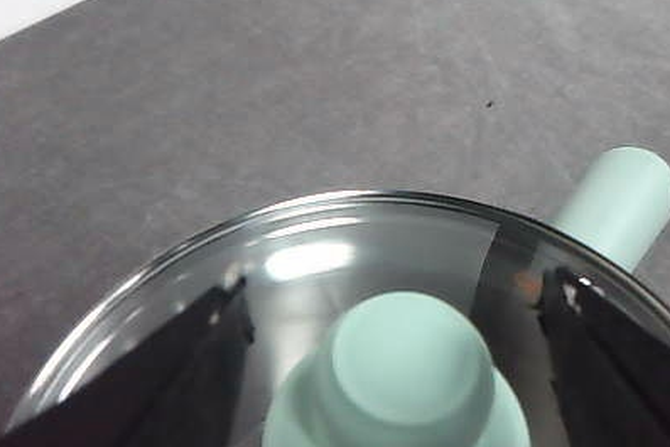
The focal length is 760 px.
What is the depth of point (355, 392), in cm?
12.6
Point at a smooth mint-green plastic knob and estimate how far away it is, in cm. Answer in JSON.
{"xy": [395, 419], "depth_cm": 12.4}
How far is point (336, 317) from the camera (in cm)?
20.6
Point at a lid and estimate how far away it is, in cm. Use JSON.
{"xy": [313, 255], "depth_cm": 21.0}
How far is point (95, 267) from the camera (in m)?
0.371
